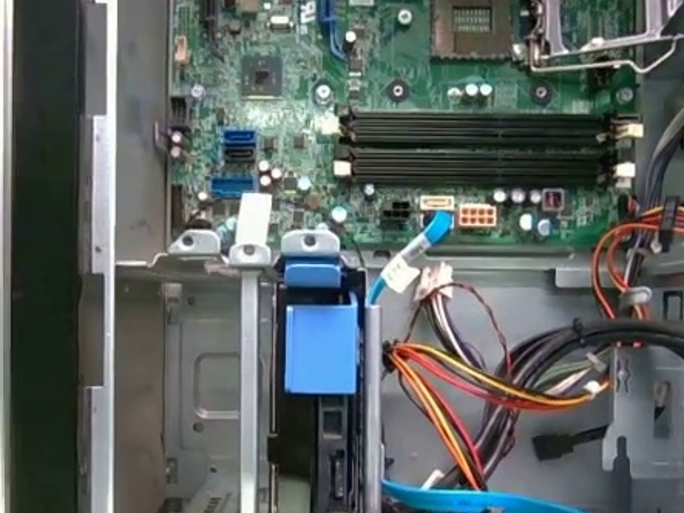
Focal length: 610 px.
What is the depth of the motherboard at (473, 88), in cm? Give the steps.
Physical size ≈ 24.6 cm
Endpoints: (170, 88), (638, 88)
Size in the image = 638 - 170 = 468 px
Depth = focal length · physical size / size in the image = 610 · 24.6 / 468 = 32.1 cm
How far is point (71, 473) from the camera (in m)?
0.17
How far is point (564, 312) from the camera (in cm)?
32.9
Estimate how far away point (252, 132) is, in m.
0.31
